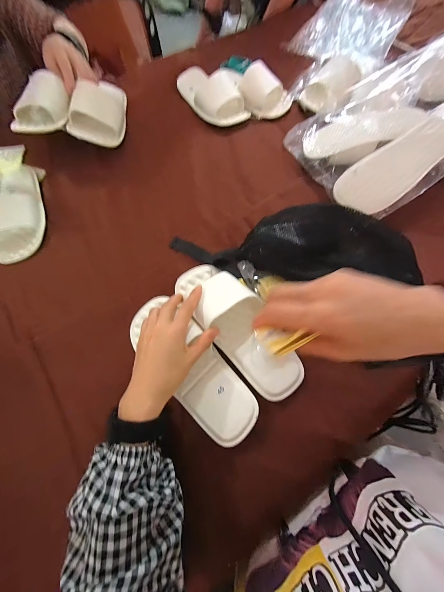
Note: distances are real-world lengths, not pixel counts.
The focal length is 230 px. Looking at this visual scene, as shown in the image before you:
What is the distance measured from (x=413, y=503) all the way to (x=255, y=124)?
0.684m

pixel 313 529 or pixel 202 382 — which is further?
pixel 202 382

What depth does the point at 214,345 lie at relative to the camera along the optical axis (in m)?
0.341

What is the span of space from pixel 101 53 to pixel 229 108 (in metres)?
0.770

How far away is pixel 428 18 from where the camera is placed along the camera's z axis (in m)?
0.677

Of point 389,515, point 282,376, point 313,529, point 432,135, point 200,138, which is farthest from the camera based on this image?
point 200,138

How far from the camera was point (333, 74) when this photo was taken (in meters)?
0.511

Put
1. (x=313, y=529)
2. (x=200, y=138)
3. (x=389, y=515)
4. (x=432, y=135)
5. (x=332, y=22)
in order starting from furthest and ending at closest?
1. (x=332, y=22)
2. (x=200, y=138)
3. (x=432, y=135)
4. (x=313, y=529)
5. (x=389, y=515)

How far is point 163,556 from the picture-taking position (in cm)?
21.8

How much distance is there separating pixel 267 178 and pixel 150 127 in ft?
1.107

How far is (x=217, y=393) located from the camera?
31.2cm

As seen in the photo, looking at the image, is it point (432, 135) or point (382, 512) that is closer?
point (382, 512)

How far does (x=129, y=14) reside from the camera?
2.865ft

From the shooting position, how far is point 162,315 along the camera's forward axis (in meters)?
0.308

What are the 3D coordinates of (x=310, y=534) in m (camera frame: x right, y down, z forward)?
(0.086, 0.231, 0.220)

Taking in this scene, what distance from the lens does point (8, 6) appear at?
20.92 inches

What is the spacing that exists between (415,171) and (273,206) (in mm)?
256

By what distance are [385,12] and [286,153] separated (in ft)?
2.170

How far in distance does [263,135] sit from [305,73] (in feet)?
0.617

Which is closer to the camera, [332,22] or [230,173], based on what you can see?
[230,173]

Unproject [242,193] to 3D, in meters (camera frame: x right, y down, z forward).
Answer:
(0.042, -0.206, 0.459)

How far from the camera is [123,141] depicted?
54.5 centimetres

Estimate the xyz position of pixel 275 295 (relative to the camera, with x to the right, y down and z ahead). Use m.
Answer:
(0.049, -0.001, 0.209)
